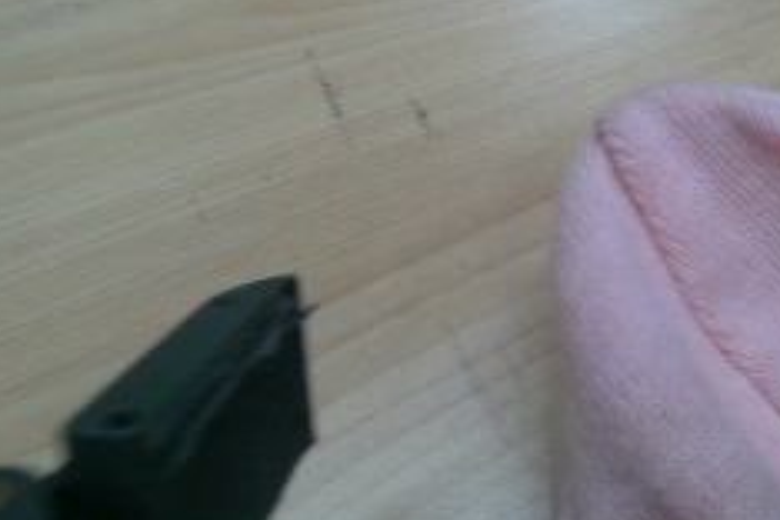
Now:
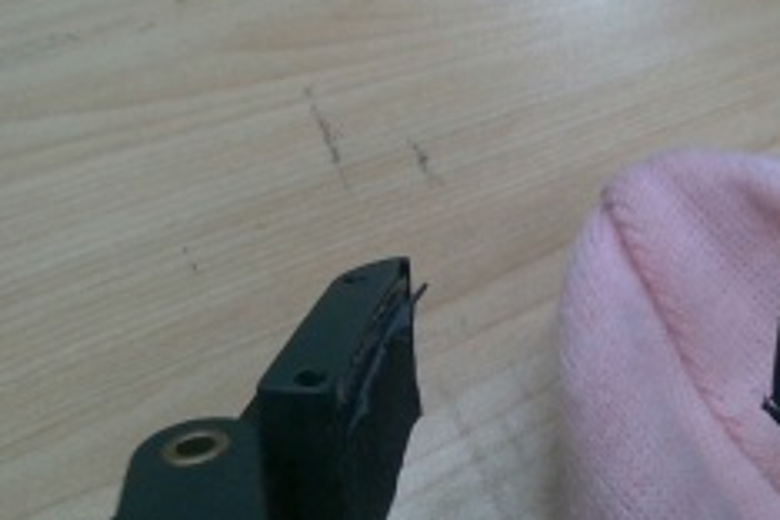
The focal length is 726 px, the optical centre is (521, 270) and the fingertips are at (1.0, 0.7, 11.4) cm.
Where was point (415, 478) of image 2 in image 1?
[414, 410]
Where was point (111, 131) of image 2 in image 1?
[119, 92]
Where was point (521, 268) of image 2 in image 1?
[519, 213]
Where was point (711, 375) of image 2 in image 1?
[701, 292]
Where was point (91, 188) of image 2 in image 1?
[101, 144]
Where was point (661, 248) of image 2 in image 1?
[652, 172]
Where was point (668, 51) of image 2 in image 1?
[658, 12]
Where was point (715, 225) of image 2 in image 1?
[702, 151]
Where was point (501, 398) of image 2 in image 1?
[502, 332]
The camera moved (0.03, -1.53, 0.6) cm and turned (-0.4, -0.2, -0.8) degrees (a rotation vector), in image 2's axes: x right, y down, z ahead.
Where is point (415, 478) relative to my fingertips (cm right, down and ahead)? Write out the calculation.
Match in image 1: (414, 410)
Lens distortion: small
Corrected for the turn = (414, 410) rotated by (0.4, 0.2, 0.8) degrees = (415, 403)
Disparity in y = 403 - 478 = -75 px
Pixels from centre = 403 - 270 = 133 px
Depth = (focal length × move down - pixels from centre × move ahead) / disparity = (726 × (-1.53) - 133 × 0.6) / (-75) = (-1110.78 - 79.8) / (-75) = -1190.58 / (-75) = 15.9 cm
Right of the camera = (x - centre x) × depth / focal length = (415 - 521) × 15.9 / 726 = -2.3 cm
Down from the camera = (y - centre y) × depth / focal length = (478 - 270) × 15.9 / 726 = 4.6 cm
From the fingertips = (right, down, depth) - fingertips = (-2.3, 4.6, 15.9) - (1.0, 0.7, 11.4) = (-3.3, 3.9, 4.5) cm
Between the fingers? no
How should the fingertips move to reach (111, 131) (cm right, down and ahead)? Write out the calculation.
Match in image 1: (119, 92)
Lens distortion: small
Corrected for the turn = (119, 92) rotated by (0.4, 0.2, 0.8) degrees = (124, 81)
Disparity in y = 81 - 131 = -50 px
Pixels from centre = 81 - 270 = -189 px
Depth = (focal length × move down - pixels from centre × move ahead) / disparity = (726 × (-1.53) - (-189) × 0.6) / (-50) = (-1110.78 - (-113.4)) / (-50) = -997.38 / (-50) = 19.9 cm
Right of the camera = (x - centre x) × depth / focal length = (111 - 521) × 19.9 / 726 = -11.2 cm
Down from the camera = (y - centre y) × depth / focal length = (131 - 270) × 19.9 / 726 = -3.8 cm
From the fingertips = (right, down, depth) - fingertips = (-11.2, -3.8, 19.9) - (1.0, 0.7, 11.4) = (-12.2, -4.5, 8.5) cm
Between the fingers? no
